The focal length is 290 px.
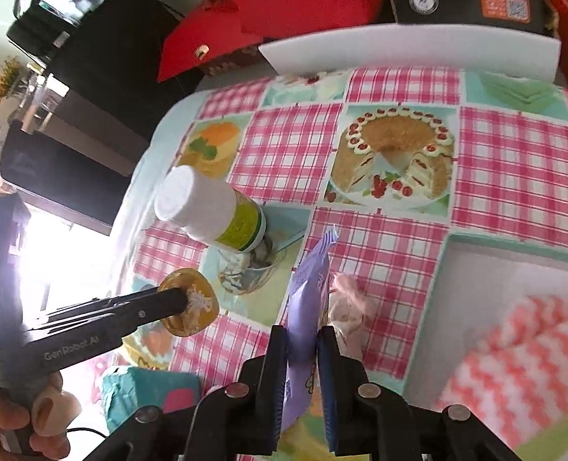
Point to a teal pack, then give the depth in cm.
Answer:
(141, 393), 20.2 cm

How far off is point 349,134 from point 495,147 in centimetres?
14.3

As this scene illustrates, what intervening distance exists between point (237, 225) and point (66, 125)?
0.810m

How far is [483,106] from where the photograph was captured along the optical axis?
0.213m

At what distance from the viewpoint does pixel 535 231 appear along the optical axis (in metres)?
0.163

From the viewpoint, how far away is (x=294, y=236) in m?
0.274

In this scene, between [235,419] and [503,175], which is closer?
[235,419]

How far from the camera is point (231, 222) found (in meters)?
0.248

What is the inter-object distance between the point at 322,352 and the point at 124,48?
28.53 inches

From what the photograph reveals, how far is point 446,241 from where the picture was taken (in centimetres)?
17.4

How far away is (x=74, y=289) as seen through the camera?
5.128 feet

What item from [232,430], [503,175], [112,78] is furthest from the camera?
[112,78]

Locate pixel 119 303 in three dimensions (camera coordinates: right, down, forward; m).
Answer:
(-0.112, 0.047, 0.173)

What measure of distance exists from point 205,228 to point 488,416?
0.797 feet

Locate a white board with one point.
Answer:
(413, 49)

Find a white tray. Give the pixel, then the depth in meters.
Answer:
(475, 264), 0.180 meters

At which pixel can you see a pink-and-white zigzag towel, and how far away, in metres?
[528,360], 0.107 metres

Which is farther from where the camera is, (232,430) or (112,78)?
(112,78)

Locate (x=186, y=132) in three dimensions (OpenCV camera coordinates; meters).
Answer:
(-0.156, -0.157, 0.432)

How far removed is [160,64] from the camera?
54.6 centimetres

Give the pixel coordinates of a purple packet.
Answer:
[308,302]

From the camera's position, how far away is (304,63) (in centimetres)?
38.0
